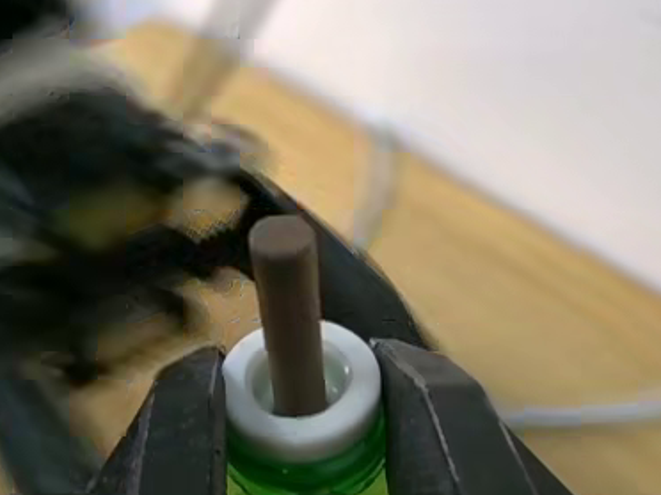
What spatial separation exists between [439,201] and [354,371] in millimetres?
265

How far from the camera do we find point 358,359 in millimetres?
93

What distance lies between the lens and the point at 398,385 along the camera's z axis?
0.285ft

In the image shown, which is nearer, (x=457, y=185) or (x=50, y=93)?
(x=50, y=93)

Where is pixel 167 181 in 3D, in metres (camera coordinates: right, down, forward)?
(-0.032, -0.013, 0.137)

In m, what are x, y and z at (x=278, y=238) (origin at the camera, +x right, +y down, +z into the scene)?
(-0.006, -0.001, 0.077)

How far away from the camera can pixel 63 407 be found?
11.8 cm

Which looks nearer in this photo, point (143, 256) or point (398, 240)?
point (143, 256)

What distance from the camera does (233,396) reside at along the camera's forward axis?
0.088m

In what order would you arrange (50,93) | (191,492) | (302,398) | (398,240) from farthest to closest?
(398,240) > (50,93) > (302,398) > (191,492)

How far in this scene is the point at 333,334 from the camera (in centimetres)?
9.7

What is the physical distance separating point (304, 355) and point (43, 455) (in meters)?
0.054

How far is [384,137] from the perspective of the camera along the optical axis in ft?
1.292

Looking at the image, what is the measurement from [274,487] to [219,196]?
0.071 metres

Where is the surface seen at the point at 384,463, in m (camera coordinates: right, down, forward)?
(0.007, 0.028, 0.090)

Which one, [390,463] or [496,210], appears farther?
[496,210]

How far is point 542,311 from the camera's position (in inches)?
11.40

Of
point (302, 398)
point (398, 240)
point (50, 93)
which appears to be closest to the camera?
point (302, 398)

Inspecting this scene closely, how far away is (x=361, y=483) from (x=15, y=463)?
0.059m

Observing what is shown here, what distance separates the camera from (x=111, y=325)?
13.6 cm

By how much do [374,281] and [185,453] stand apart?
3.02 inches

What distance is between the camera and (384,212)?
34.8cm
